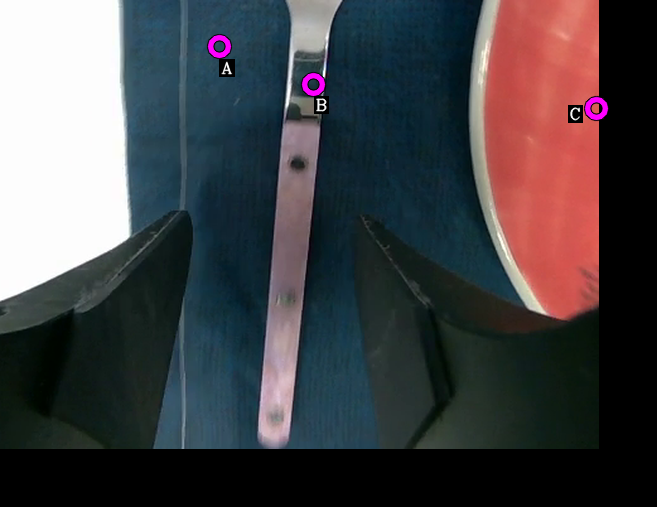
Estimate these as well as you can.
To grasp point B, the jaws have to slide right.
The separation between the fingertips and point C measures 10 centimeters.
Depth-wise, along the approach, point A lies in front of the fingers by 4 centimeters.
